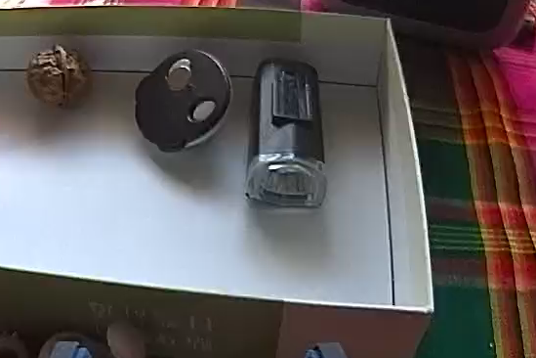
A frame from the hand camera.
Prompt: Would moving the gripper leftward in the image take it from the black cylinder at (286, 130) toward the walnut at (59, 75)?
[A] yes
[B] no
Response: [A] yes

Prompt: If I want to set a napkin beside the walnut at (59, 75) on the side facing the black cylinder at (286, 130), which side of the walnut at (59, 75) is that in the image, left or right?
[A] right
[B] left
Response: [A] right

